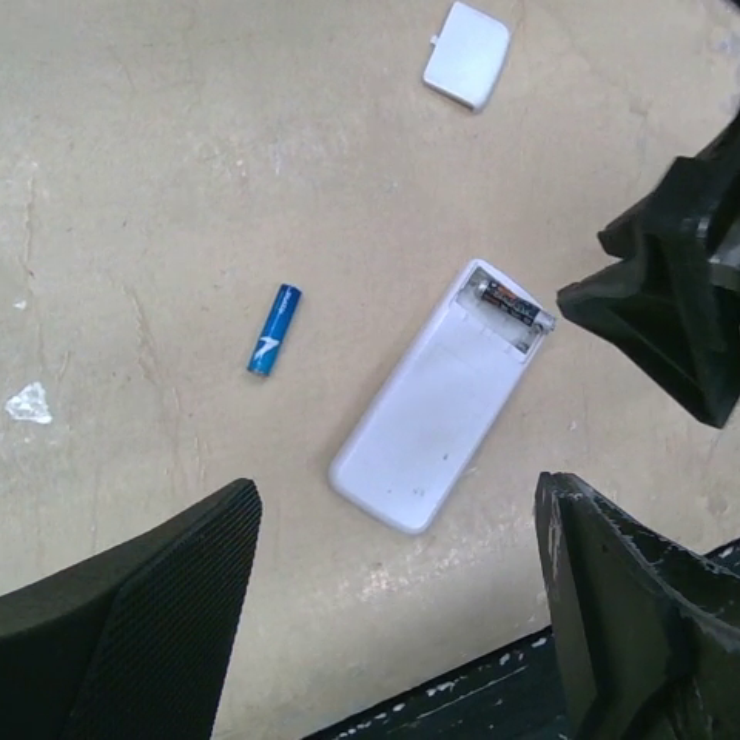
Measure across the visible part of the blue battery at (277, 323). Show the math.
Real span ≈ 4.3 cm
Edges: (257, 373), (293, 285)
Span in the image = √((293 - 257)² + (373 - 285)²) = 95 px
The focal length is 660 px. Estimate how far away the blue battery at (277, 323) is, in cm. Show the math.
Depth = focal length · real span / span in the image = 660 · 4.3 / 95 = 29.9 cm
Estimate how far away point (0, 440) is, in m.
0.27
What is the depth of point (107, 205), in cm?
28.5
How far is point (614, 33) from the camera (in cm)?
37.4
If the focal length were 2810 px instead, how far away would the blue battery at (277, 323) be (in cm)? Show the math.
Depth = focal length · real span / span in the image = 2810 · 4.3 / 95 = 127.2 cm
